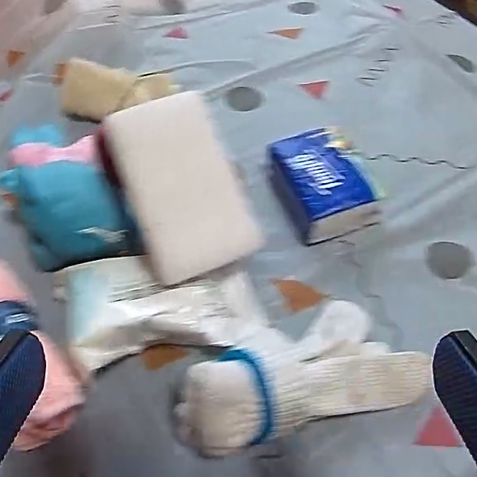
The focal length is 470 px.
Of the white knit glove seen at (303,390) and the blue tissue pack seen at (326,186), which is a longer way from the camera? blue tissue pack
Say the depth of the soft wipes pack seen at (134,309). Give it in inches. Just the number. 9.2
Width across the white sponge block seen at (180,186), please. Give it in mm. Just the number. 60
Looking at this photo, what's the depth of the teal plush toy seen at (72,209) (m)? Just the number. 0.261
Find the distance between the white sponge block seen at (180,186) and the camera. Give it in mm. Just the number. 247
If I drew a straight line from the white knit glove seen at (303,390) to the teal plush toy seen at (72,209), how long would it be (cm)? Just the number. 16.1
